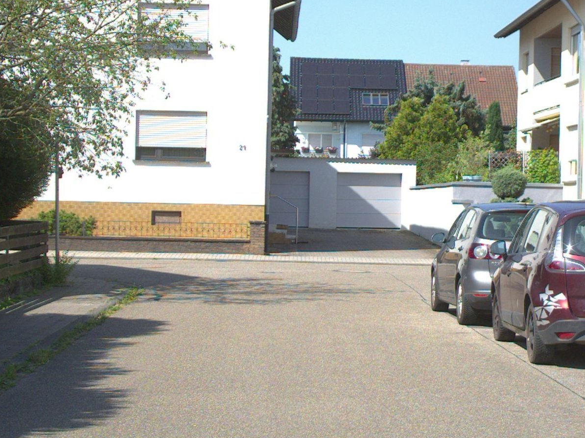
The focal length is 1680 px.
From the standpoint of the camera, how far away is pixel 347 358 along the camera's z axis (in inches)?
630

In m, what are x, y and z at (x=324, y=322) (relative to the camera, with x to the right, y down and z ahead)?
(0.39, 1.25, 20.37)

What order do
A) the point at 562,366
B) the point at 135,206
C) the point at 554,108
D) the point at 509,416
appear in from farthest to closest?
the point at 554,108 > the point at 135,206 > the point at 562,366 > the point at 509,416

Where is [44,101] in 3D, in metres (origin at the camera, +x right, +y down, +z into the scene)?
(-3.72, -1.76, 25.29)

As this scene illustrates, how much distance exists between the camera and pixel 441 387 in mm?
13831

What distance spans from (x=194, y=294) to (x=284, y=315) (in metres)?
4.80

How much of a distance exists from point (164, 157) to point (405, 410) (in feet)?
107

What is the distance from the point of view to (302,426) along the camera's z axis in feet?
37.1

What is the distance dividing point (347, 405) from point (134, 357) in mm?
4187

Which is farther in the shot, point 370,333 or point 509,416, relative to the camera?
point 370,333

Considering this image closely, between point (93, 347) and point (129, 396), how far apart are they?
4.13m

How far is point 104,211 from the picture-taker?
44.2 meters

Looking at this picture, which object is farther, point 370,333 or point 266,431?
point 370,333

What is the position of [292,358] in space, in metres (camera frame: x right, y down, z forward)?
(-0.01, 1.33, 16.12)

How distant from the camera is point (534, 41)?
2218 inches

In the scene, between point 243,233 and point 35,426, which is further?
point 243,233

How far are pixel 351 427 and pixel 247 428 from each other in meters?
0.69

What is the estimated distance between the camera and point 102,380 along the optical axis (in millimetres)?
14126

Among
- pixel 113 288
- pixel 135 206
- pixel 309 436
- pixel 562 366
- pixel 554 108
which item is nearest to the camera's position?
pixel 309 436

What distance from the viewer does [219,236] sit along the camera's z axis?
139 feet

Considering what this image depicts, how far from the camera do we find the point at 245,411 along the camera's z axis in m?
11.9

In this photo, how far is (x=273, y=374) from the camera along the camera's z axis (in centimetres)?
1458

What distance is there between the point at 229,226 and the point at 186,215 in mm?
1184
